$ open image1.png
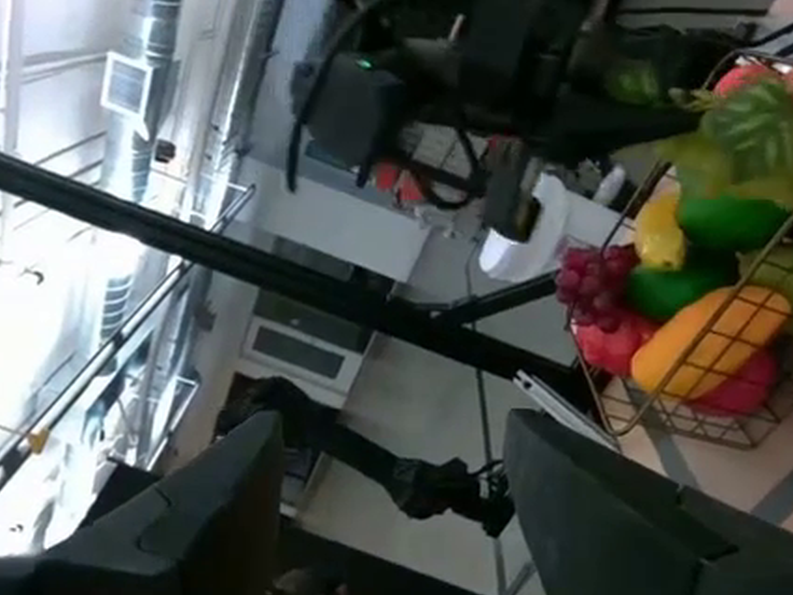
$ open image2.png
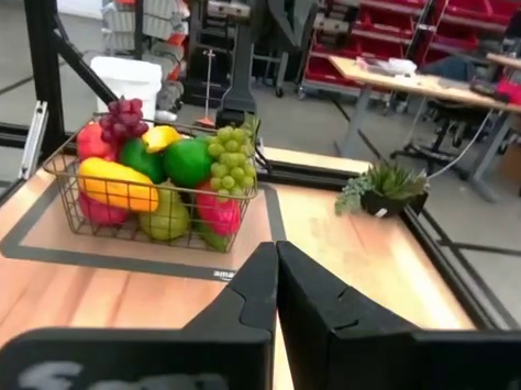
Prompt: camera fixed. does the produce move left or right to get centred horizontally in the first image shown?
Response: left

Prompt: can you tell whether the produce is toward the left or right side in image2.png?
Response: left

